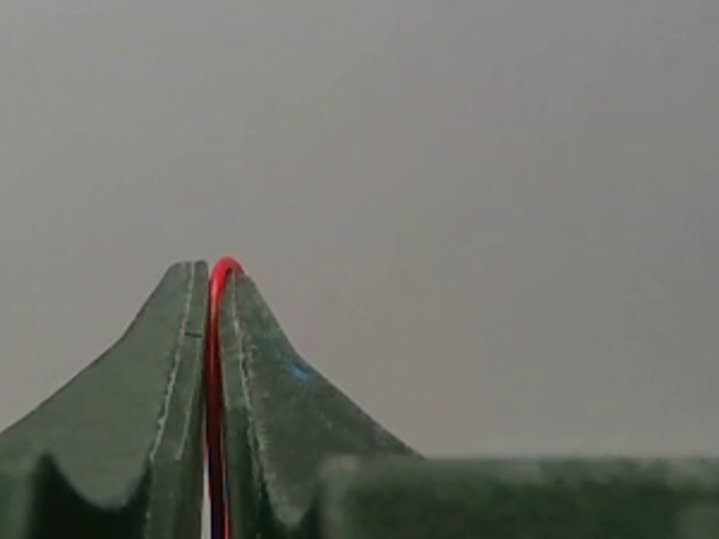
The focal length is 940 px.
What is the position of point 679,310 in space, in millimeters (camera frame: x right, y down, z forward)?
(202, 24, 641)

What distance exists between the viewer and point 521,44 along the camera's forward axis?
52.6 cm

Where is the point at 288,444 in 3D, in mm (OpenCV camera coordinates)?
(-6, 14, 80)

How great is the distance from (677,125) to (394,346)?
212mm

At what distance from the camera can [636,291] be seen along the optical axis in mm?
624

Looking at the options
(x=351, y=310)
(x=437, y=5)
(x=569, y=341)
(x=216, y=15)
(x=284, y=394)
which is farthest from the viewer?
(x=569, y=341)

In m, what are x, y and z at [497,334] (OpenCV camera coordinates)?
(0.083, 0.039, 0.604)

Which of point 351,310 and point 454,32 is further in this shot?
point 351,310

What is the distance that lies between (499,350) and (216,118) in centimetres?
23.9

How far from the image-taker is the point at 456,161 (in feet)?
1.783

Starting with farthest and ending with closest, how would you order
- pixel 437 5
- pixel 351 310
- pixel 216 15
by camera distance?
pixel 351 310, pixel 437 5, pixel 216 15

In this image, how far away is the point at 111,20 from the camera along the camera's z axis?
448 mm

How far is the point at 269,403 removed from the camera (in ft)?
0.297

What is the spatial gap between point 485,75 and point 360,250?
120 millimetres

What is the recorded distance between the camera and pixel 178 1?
455mm

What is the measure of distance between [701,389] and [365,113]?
32.1 cm

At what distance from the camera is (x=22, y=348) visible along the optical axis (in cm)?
50.7

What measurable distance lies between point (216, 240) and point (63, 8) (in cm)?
15.1

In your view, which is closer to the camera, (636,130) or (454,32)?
(454,32)

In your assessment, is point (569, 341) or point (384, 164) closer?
point (384, 164)

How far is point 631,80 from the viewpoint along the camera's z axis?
21.95 inches

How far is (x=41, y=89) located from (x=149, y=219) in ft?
0.300

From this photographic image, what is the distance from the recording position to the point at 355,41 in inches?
19.46
